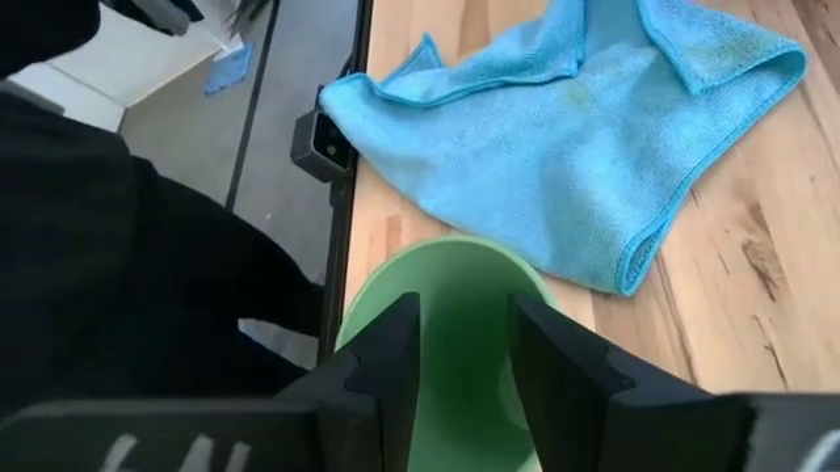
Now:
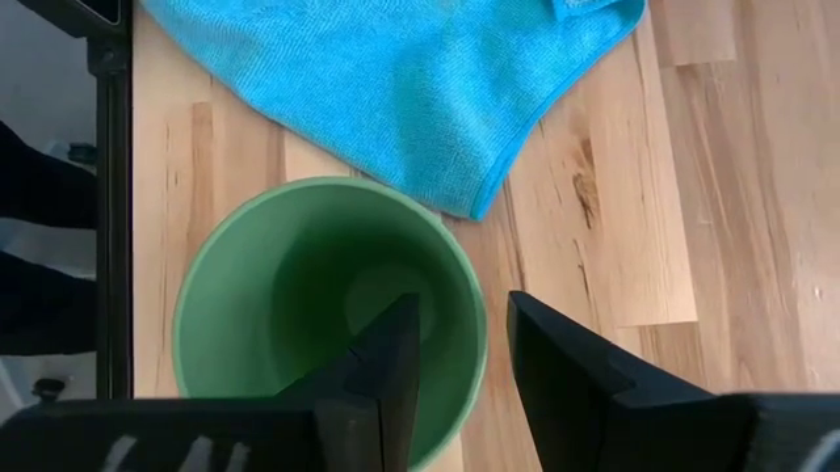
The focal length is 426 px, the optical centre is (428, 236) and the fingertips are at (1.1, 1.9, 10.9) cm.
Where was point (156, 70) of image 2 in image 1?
[368, 197]
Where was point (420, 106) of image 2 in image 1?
[562, 194]
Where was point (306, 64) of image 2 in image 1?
[467, 175]
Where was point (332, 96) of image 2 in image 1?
[488, 196]
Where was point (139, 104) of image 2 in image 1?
[355, 221]
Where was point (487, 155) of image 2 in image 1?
[627, 228]
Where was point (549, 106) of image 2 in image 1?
[698, 176]
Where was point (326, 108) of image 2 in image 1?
[482, 206]
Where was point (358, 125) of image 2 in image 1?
[510, 217]
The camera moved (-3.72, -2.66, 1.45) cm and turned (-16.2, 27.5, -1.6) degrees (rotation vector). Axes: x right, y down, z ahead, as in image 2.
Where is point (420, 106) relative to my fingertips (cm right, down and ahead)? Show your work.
In image 1: (562, 194)
Lens distortion: small
Without the rotation = (562, 194) rotated by (16.2, -27.5, 1.6) degrees = (356, 68)
Shift in x = 356 - 420 = -64 px
Pixels from centre = 356 - 428 = -72 px
Depth = (focal length * move right - pixels from centre * move ahead) / shift = (426 * (-3.72) - (-72) * 1.45) / (-64) = (-1584.72 - (-104.4)) / (-64) = -1480.32 / (-64) = 23.1 cm
Right of the camera = (x - centre x) * depth / focal length = (420 - 428) * 23.1 / 426 = -0.4 cm
Down from the camera = (y - centre y) * depth / focal length = (106 - 236) * 23.1 / 426 = -7.0 cm
Offset = (right, down, depth) - fingertips = (-0.4, -7.0, 23.1) - (1.1, 1.9, 10.9) = (-1.5, -8.9, 12.2) cm
Would the fingertips close on that exact spot? no
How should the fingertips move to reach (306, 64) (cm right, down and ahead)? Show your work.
In image 1: (467, 175)
Lens distortion: small
Without the rotation = (467, 175) rotated by (16.2, -27.5, 1.6) degrees = (250, 28)
Shift in x = 250 - 306 = -56 px
Pixels from centre = 250 - 428 = -178 px
Depth = (focal length * move right - pixels from centre * move ahead) / shift = (426 * (-3.72) - (-178) * 1.45) / (-56) = (-1584.72 - (-258.1)) / (-56) = -1326.62 / (-56) = 23.7 cm
Right of the camera = (x - centre x) * depth / focal length = (306 - 428) * 23.7 / 426 = -6.8 cm
Down from the camera = (y - centre y) * depth / focal length = (64 - 236) * 23.7 / 426 = -9.6 cm
Offset = (right, down, depth) - fingertips = (-6.8, -9.6, 23.7) - (1.1, 1.9, 10.9) = (-7.9, -11.5, 12.8) cm
Would the fingertips close on that exact spot? no
